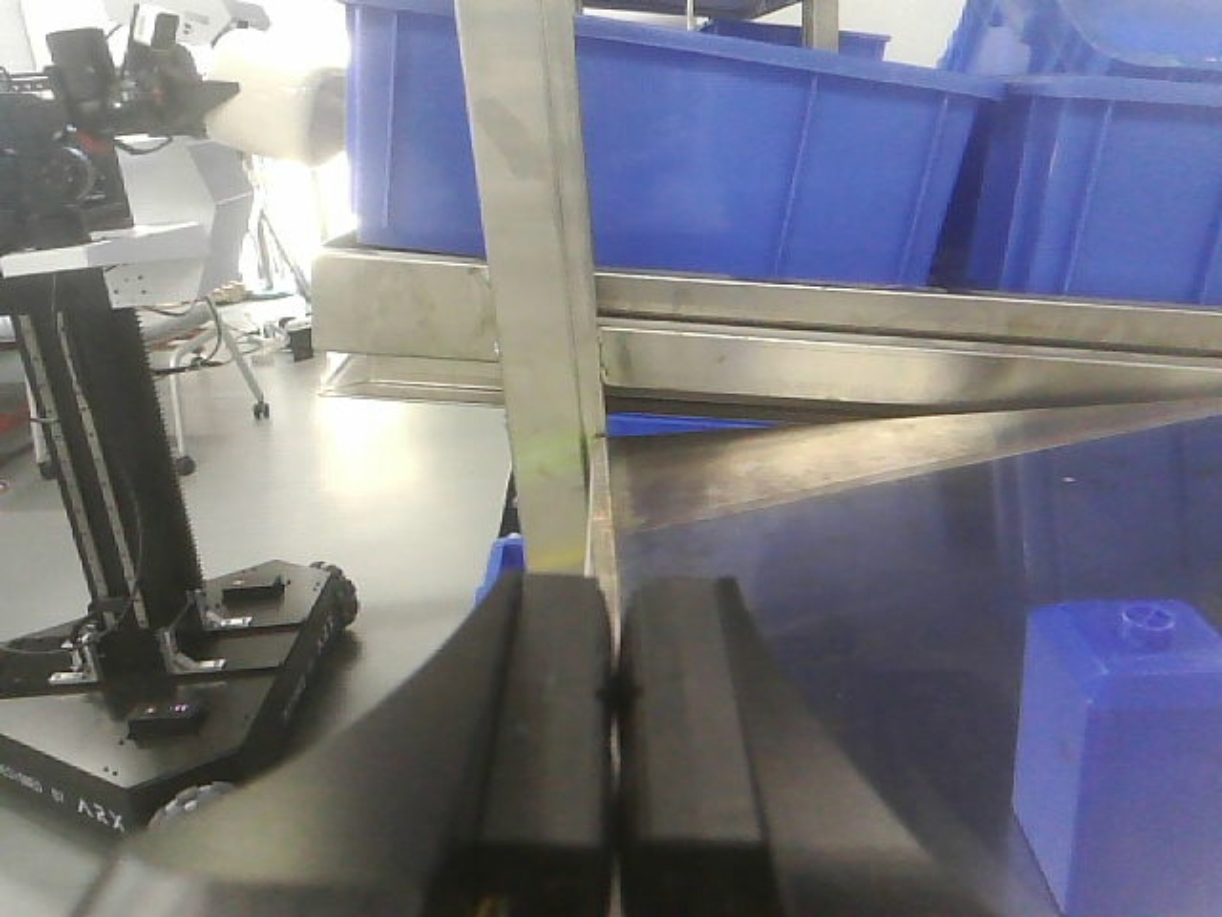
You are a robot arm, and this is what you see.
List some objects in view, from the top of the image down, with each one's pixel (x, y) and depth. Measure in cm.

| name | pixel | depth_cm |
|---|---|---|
| blue plastic bin | [707, 153] | 66.6 |
| blue plastic bin | [1095, 186] | 63.9 |
| blue plastic bin | [619, 425] | 62.1 |
| blue box | [506, 553] | 97.7 |
| blue box | [1117, 799] | 23.5 |

